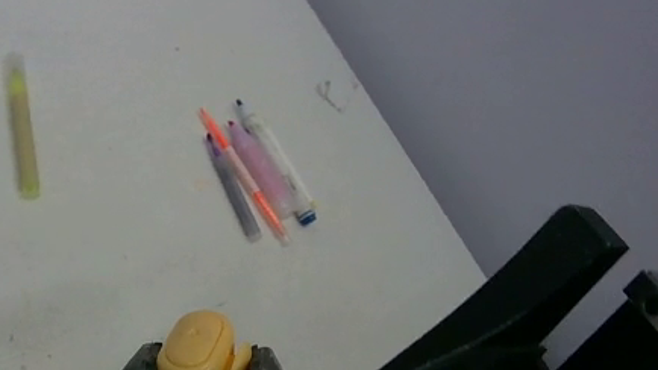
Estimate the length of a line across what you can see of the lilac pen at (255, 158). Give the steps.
Physical size ≈ 10.2 cm
Opposite edges: (231, 121), (291, 212)
Apparent size = √((291 - 231)² + (212 - 121)²) = 109 px
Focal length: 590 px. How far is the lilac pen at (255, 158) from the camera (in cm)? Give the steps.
Depth = focal length × physical size / apparent size = 590 × 10.2 / 109 = 55.2 cm
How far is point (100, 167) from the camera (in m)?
0.441
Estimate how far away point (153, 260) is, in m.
0.431
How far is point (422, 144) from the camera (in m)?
0.783
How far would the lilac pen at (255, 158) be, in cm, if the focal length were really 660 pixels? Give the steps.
Depth = focal length × physical size / apparent size = 660 × 10.2 / 109 = 61.8 cm
